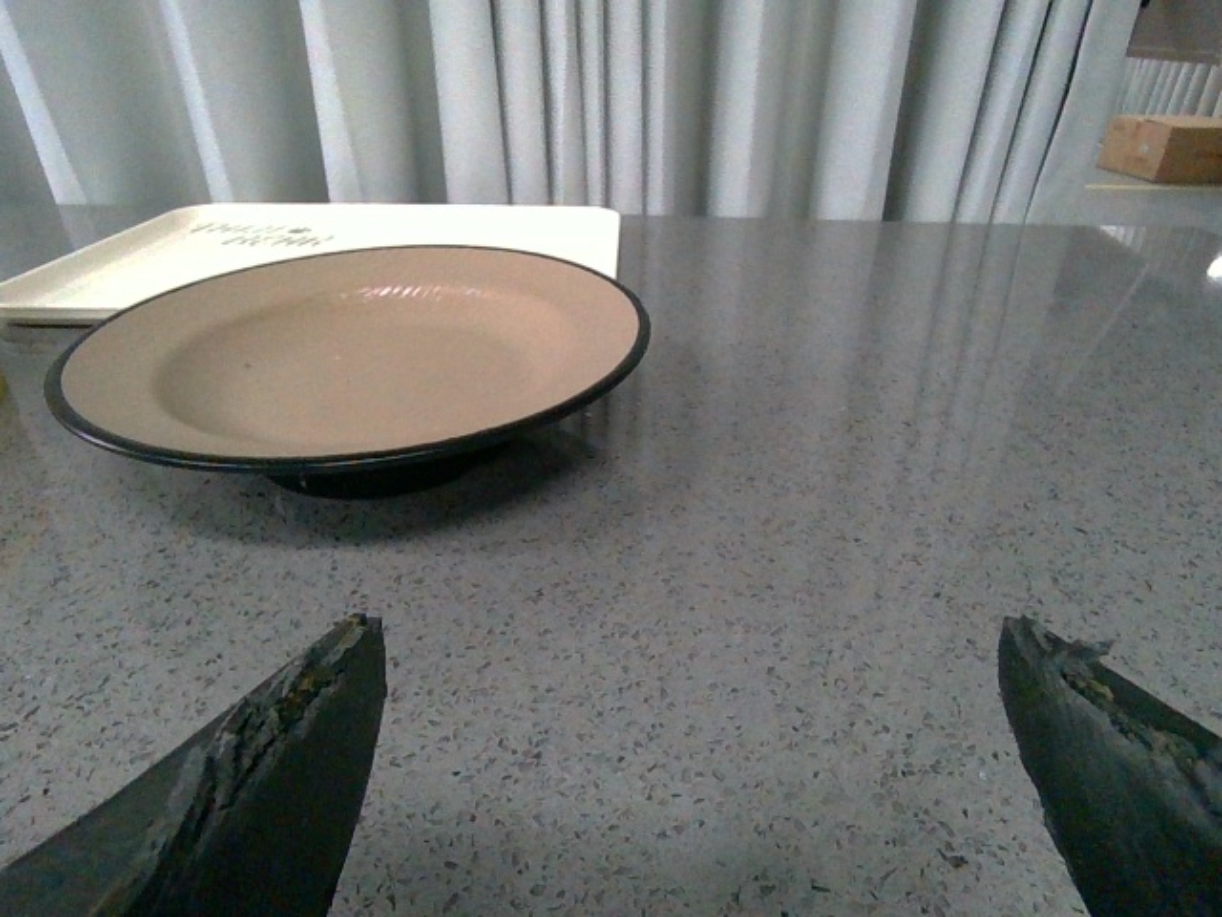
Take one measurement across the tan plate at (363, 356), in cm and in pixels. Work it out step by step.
Physical size ≈ 20.8 cm
Opposite edges: (54, 414), (648, 335)
Size in pixels = √((648 − 54)² + (414 − 335)²) = 599 px
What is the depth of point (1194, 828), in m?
0.07
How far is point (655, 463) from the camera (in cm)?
30.3
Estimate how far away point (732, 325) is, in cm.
44.3
